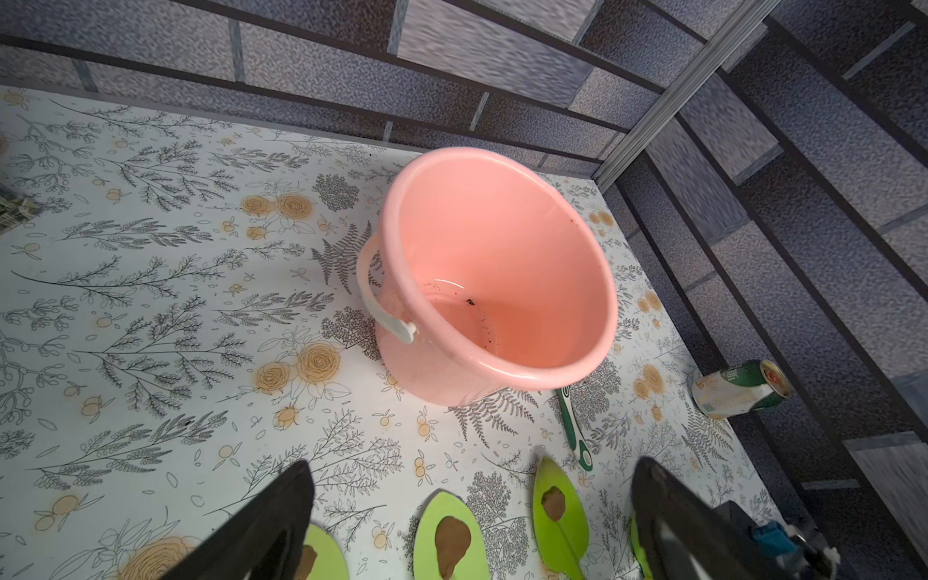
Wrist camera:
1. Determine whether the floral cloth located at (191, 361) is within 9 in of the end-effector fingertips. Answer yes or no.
No
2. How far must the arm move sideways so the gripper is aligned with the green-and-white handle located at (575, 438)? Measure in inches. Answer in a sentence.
The lateral move that lines the hand up with the green-and-white handle located at (575, 438) is 5.3 in to the right.
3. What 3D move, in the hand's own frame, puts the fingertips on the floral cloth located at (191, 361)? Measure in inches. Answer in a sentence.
In the end effector's own frame, reaching the floral cloth located at (191, 361) takes a move of 9.8 in to the left, 3.9 in down and 6.7 in forward.
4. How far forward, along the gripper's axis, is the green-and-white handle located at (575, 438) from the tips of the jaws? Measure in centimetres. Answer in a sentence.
In the gripper's forward direction, the gap from the tips to the green-and-white handle located at (575, 438) measures 22.4 cm.
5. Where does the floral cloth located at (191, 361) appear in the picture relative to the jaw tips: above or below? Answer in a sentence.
The floral cloth located at (191, 361) appears above the jaw tips in the picture.
